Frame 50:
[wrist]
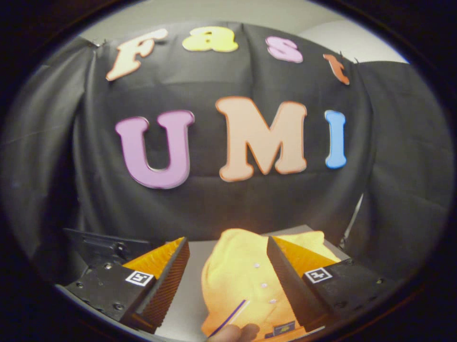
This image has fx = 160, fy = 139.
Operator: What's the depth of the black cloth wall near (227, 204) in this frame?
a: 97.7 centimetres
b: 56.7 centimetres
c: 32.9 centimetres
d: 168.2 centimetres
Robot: b
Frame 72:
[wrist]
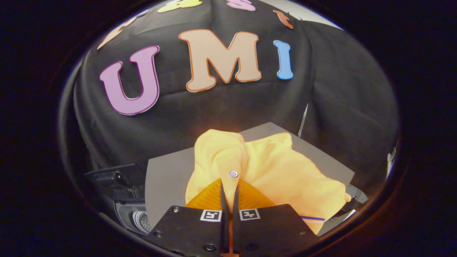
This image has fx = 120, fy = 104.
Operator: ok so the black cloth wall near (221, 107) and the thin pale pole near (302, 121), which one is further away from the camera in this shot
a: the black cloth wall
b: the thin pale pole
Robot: b
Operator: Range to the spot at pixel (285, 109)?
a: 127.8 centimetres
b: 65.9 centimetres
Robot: b
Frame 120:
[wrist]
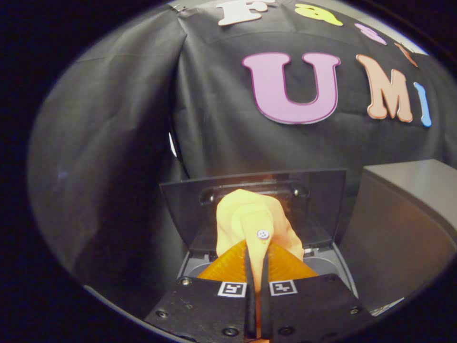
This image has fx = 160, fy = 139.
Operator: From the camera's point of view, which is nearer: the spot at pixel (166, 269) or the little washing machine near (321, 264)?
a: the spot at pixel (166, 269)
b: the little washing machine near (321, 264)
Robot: b
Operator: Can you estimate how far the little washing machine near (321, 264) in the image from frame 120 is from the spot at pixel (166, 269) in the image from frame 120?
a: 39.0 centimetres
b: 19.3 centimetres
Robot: a
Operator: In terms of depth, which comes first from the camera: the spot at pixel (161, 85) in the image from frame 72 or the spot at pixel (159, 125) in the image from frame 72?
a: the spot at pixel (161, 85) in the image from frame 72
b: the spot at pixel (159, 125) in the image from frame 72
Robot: a
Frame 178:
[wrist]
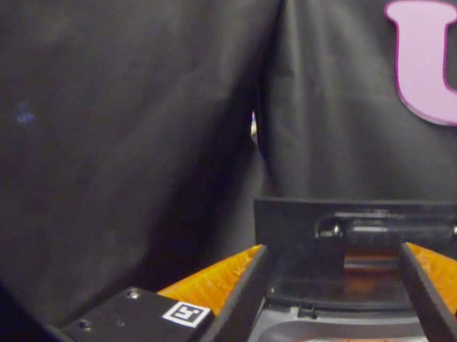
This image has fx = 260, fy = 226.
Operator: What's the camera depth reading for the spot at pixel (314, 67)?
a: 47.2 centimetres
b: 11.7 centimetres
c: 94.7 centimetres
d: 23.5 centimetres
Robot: a
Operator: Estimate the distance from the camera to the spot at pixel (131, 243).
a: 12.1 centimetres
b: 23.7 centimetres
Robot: b
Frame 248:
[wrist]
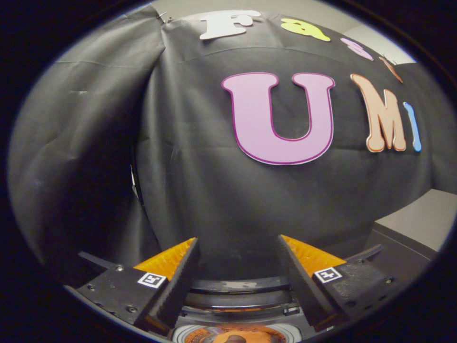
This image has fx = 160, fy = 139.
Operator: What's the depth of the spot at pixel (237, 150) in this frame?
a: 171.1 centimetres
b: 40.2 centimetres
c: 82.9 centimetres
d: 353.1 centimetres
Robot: b
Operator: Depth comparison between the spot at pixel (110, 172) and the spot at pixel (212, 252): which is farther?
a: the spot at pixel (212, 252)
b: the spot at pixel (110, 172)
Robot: a
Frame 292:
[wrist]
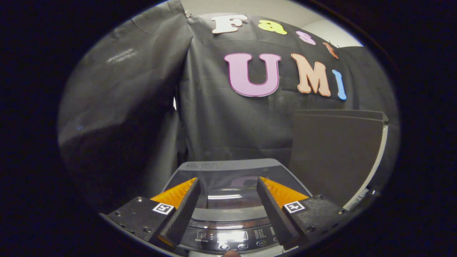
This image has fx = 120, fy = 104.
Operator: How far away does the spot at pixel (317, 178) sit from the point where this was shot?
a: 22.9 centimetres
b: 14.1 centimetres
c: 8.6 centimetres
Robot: a
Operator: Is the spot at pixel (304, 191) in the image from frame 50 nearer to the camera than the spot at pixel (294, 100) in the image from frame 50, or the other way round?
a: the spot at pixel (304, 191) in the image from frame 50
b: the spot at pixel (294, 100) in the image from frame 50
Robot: b
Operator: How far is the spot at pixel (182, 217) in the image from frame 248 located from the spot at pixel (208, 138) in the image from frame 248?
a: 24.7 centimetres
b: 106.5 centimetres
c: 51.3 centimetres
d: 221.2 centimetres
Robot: a
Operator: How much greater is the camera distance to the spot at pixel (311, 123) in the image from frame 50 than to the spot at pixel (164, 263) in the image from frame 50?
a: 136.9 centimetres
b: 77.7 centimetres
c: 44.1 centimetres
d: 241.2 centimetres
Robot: c
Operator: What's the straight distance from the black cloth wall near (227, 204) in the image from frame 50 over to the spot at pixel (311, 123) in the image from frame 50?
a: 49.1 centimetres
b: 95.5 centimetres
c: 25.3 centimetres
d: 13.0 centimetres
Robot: a
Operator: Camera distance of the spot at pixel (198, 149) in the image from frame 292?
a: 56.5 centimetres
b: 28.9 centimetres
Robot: a
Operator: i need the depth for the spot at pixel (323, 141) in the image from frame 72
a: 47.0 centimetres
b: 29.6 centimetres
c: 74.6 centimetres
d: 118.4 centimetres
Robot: c
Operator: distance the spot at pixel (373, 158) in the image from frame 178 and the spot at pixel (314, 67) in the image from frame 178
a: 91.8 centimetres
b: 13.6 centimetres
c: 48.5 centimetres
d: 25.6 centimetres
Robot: d
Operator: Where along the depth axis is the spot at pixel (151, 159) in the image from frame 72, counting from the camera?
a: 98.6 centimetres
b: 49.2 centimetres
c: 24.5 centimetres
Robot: c
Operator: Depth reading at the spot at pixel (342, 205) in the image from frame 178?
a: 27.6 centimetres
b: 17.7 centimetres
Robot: a
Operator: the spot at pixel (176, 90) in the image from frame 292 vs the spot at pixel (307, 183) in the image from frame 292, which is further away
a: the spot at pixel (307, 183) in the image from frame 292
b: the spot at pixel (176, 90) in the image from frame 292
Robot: b
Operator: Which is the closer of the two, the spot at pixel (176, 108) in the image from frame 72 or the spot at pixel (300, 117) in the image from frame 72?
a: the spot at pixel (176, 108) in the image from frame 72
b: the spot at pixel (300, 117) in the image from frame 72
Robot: a
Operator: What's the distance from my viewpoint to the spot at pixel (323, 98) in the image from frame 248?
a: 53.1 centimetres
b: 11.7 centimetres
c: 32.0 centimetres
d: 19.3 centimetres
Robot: c
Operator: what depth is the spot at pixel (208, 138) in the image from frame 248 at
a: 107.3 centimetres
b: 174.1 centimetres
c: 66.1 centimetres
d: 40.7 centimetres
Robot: d
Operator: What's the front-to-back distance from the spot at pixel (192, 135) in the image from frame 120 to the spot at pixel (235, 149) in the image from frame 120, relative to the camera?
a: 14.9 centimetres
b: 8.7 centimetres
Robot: b
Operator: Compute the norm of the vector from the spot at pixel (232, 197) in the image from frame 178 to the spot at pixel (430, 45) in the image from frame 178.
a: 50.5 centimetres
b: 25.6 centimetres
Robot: a
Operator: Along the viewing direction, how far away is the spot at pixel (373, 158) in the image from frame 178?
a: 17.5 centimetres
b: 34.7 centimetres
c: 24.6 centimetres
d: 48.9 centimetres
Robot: d
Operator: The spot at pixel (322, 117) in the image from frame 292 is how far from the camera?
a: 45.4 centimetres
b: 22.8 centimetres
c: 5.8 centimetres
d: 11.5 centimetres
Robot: b
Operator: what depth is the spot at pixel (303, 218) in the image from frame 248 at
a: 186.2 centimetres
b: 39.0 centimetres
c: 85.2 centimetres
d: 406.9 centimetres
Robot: b
